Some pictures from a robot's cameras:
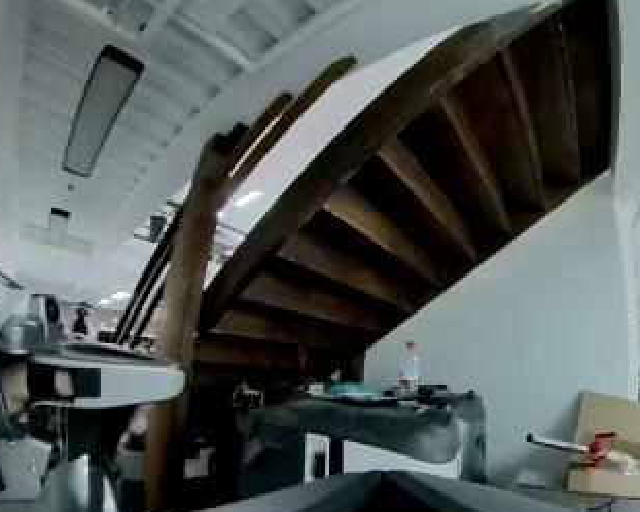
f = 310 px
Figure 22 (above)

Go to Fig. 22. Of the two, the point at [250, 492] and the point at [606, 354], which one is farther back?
The point at [606, 354].
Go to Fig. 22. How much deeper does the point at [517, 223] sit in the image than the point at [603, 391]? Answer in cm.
About 58 cm.
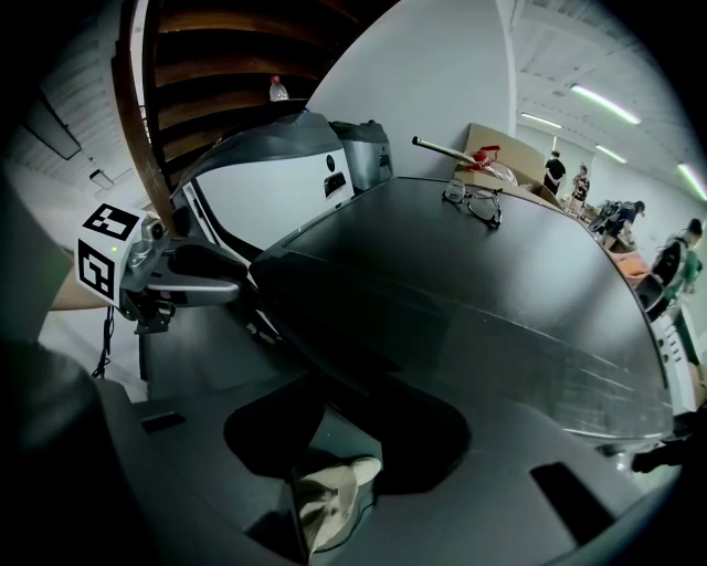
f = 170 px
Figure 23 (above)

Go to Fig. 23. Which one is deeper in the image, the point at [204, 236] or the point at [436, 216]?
The point at [204, 236].
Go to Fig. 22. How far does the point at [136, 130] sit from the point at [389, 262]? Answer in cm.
About 188 cm.
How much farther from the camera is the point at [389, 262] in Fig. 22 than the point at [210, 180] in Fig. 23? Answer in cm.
137 cm.
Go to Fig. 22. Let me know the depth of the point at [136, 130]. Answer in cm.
About 203 cm.
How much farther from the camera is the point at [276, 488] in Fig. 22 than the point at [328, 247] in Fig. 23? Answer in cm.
56 cm.
